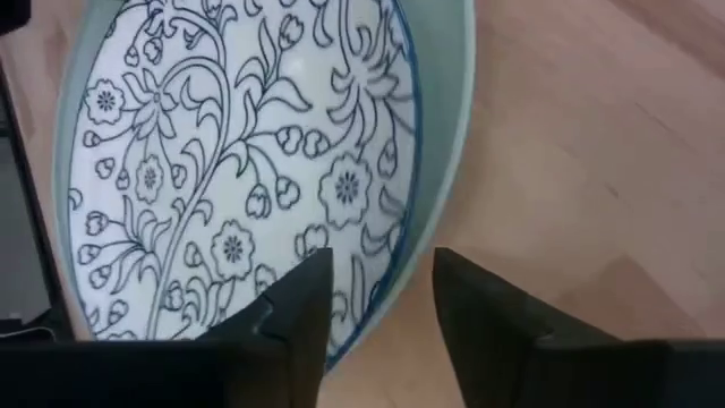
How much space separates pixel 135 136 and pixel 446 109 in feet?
0.560

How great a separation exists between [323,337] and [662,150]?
98 millimetres

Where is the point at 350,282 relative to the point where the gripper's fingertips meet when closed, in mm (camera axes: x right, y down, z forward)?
(-14, 10, 20)

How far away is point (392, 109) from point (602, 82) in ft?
0.203

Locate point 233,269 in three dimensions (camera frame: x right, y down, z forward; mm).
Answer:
(-53, 28, 155)

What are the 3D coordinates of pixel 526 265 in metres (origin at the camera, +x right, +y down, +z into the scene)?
(0.049, 0.019, 0.109)

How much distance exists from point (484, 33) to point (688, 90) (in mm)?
58

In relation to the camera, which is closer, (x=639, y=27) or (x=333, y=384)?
(x=639, y=27)

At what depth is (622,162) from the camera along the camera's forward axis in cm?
9.9

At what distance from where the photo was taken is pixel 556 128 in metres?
0.108

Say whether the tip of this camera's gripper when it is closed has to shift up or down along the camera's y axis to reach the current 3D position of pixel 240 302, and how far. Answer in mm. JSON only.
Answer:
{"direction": "down", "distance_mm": 23}

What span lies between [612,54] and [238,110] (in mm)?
138

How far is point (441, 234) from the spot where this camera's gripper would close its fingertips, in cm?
2.3

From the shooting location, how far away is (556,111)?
0.355 feet

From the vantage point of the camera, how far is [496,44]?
11.9 centimetres

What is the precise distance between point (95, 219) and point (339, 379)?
0.163m

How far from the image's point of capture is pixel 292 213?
14.4 centimetres

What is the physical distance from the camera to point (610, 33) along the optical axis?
0.337 feet

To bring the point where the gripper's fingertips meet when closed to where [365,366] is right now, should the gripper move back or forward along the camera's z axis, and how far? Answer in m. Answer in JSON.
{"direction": "forward", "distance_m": 0.024}

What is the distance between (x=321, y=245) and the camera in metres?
0.136

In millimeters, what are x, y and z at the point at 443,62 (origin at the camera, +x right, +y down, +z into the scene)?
(26, -44, 117)

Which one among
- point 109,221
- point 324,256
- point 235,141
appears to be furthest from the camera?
point 109,221

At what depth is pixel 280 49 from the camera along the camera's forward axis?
6.08 inches

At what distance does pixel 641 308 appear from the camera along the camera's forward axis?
0.309ft

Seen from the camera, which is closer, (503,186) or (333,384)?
(503,186)

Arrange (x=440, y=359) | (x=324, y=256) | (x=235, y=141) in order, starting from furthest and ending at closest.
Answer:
(x=235, y=141) > (x=440, y=359) > (x=324, y=256)

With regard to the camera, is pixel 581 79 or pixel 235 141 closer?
pixel 581 79
